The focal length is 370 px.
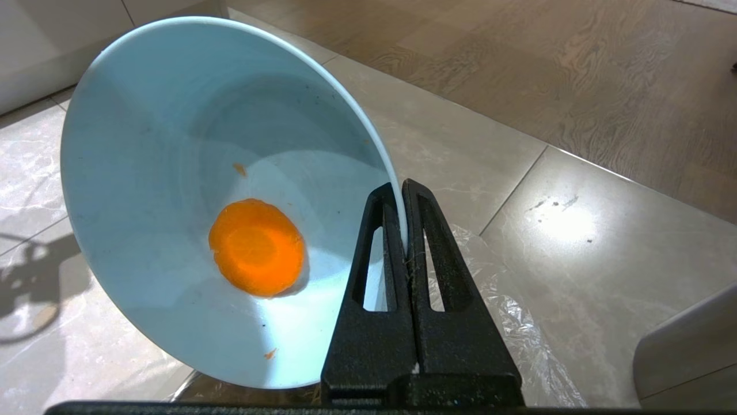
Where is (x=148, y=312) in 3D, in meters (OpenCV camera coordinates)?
(-0.093, 0.043, 0.153)

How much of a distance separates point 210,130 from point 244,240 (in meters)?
0.050

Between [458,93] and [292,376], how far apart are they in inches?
38.68

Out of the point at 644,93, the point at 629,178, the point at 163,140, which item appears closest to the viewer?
the point at 163,140

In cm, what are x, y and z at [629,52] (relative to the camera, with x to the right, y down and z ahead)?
(85.2, -51.8, 122.2)

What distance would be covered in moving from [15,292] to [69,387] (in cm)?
20.7

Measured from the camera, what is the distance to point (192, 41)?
12.0 cm

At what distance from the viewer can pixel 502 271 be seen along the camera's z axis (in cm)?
63.3

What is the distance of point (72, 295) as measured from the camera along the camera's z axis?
0.581 meters

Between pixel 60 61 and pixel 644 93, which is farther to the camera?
pixel 644 93

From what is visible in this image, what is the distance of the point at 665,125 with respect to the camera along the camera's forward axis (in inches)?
37.23

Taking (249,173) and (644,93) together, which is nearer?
(249,173)

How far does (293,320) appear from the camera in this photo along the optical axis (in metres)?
0.163

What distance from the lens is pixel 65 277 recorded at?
0.601 meters

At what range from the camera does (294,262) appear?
171mm

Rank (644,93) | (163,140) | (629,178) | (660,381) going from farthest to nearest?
(644,93), (629,178), (660,381), (163,140)

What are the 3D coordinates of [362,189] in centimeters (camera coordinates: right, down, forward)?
(-0.4, -0.8, 15.2)

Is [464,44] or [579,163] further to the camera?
[464,44]

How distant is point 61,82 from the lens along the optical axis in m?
0.896

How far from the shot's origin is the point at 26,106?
0.896m

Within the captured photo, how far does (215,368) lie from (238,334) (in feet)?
0.052

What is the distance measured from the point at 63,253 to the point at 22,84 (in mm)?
486

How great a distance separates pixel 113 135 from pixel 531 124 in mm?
952
